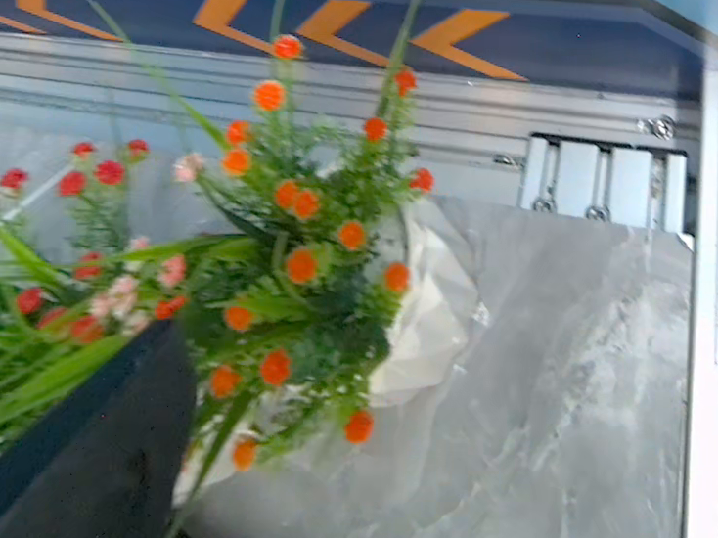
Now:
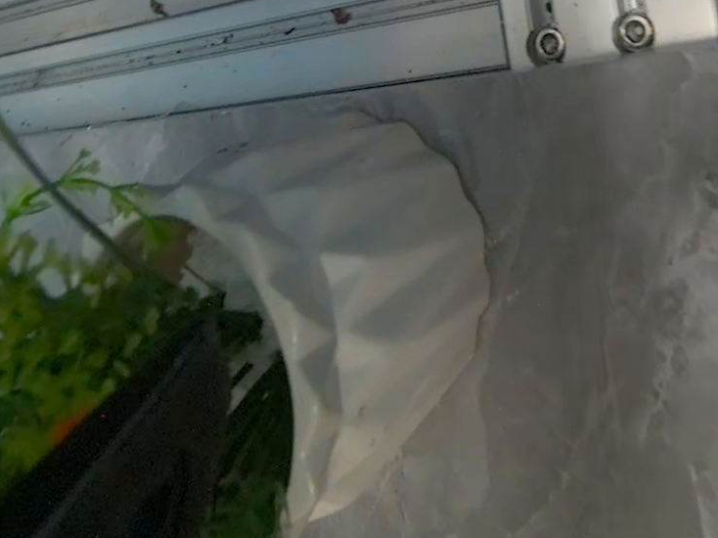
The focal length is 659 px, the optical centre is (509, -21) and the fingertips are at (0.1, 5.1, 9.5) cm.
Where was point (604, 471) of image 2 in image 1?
[505, 487]
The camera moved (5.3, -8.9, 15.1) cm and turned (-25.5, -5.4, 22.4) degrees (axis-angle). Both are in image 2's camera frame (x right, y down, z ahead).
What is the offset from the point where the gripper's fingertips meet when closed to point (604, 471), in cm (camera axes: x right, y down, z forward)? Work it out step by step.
Same point in image 1: (505, 487)
Lens distortion: small
With the camera's turn undone = (505, 487) rotated by (25.5, 5.4, -22.4) degrees = (671, 91)
Disparity in y = 91 - 471 = -380 px
Pixels from centre = 91 - (-21) = 112 px
Depth = (focal length * move down - pixels from centre * move ahead) / disparity = (659 * (-8.9) - 112 * 15.1) / (-380) = (-5865.1 - 1691.2) / (-380) = -7556.3 / (-380) = 19.9 cm
Right of the camera ~ 2.9 cm
Down from the camera ~ 13.9 cm
From the fingertips = (right, down, depth) - fingertips = (2.9, 13.9, 19.9) - (0.1, 5.1, 9.5) = (2.8, 8.8, 10.4) cm
Between the fingers? no
